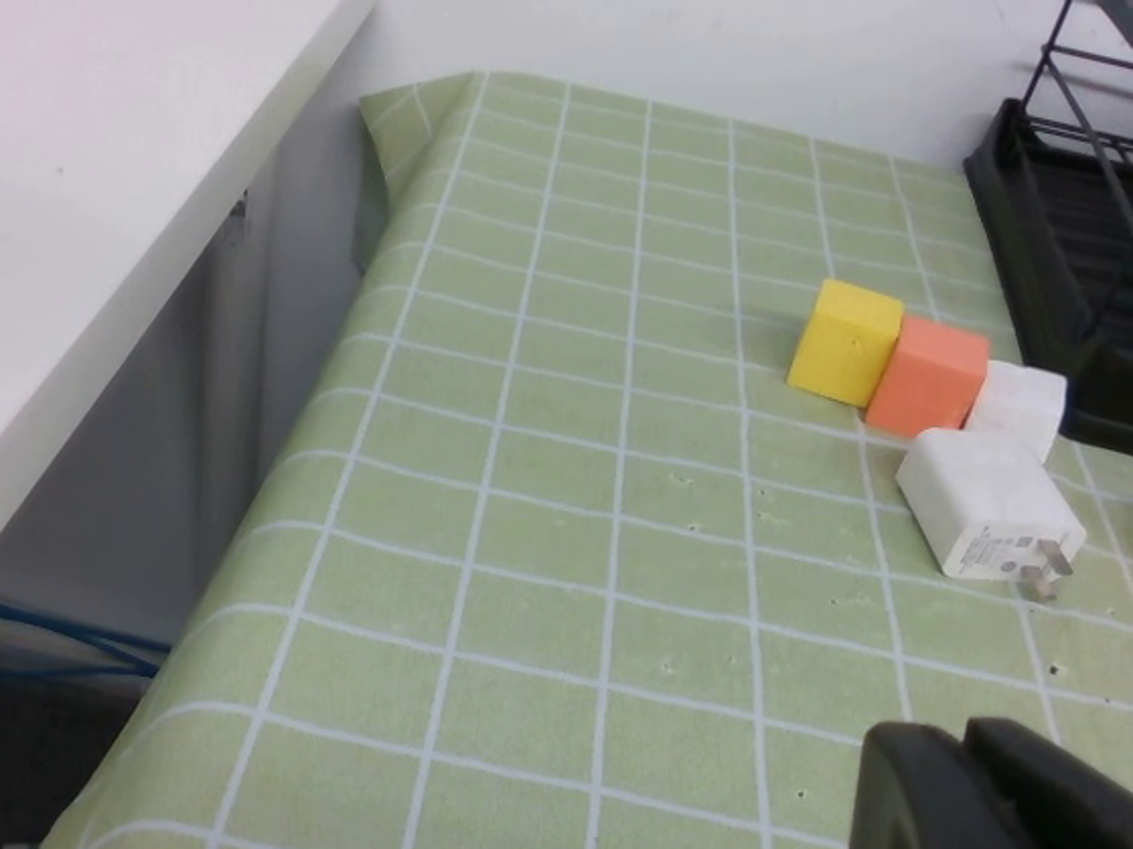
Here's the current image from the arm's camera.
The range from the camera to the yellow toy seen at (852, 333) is 49 cm.
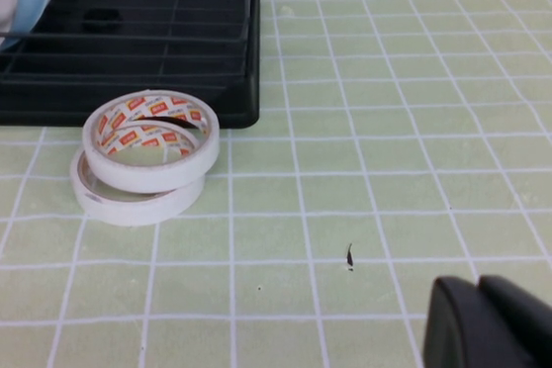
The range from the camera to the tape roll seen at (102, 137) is 43 cm.
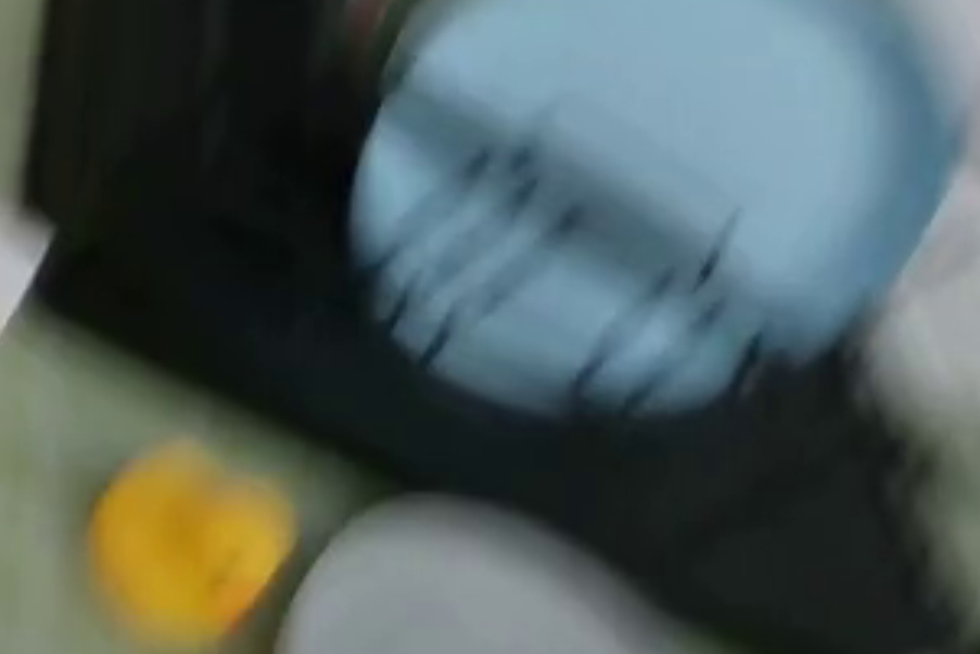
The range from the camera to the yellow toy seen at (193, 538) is 49 cm.
